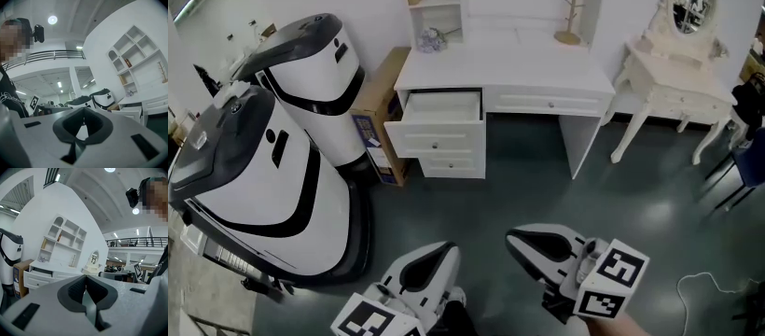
Q: distance between the spot at pixel (53, 64) and the spot at pixel (54, 87)? Answer: The 3D distance between the spot at pixel (53, 64) and the spot at pixel (54, 87) comes to 2.89 meters.
Distance of the spot at pixel (97, 85) from the lens? Answer: The range from the camera to the spot at pixel (97, 85) is 2.05 meters.
Now find how far the spot at pixel (63, 77) is from the spot at pixel (86, 48). Answer: The real-world distance between the spot at pixel (86, 48) and the spot at pixel (63, 77) is approximately 2.25 meters.
What's the difference between how far the spot at pixel (53, 64) is and how far the spot at pixel (111, 95) is from the camera? Answer: Along the optical axis, the spot at pixel (53, 64) is offset behind the spot at pixel (111, 95) by 0.51 meters.
Checking: how far is the spot at pixel (54, 87) from my camera right now? Answer: As far as I can tell, the spot at pixel (54, 87) is 4.04 meters from the camera.
How far away does the spot at pixel (86, 48) sit from the point where this was shot? Answer: The spot at pixel (86, 48) sits 2.28 meters from the camera.
Looking at this photo, would you say the spot at pixel (63, 77) is nearer to the camera than the spot at pixel (82, 88)? True or false? Answer: True.
